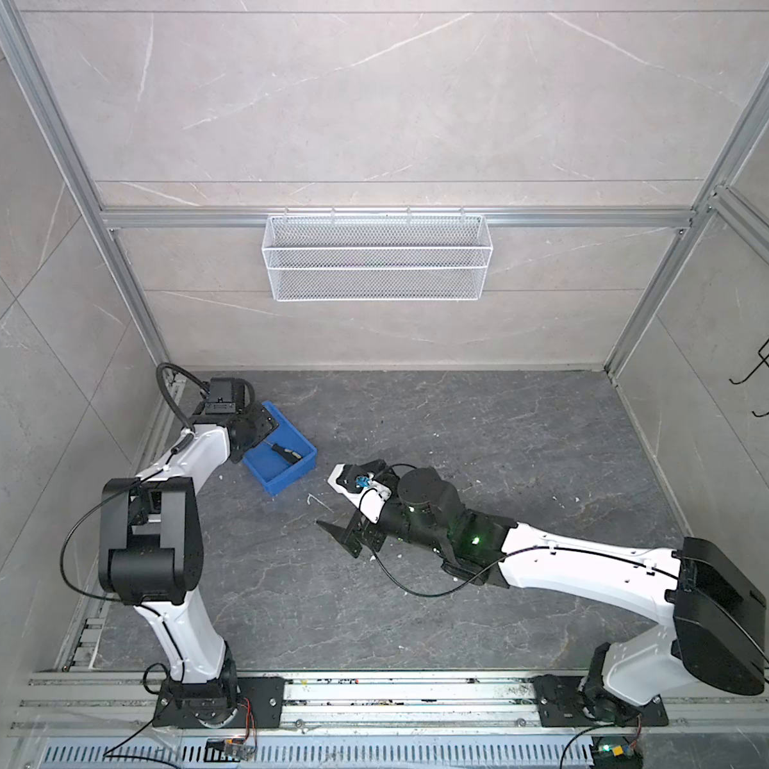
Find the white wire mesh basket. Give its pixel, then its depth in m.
(298, 265), 1.026 m
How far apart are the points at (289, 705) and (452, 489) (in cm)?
48.6
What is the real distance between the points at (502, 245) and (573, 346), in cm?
38.9
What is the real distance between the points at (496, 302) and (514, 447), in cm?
34.5
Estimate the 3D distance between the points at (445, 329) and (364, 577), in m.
0.635
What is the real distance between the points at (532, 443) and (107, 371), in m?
0.960
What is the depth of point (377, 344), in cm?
120.8
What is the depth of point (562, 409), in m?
1.154
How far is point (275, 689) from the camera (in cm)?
76.1
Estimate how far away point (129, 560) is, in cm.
49.6
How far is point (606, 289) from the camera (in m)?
1.091
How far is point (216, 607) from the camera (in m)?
0.854
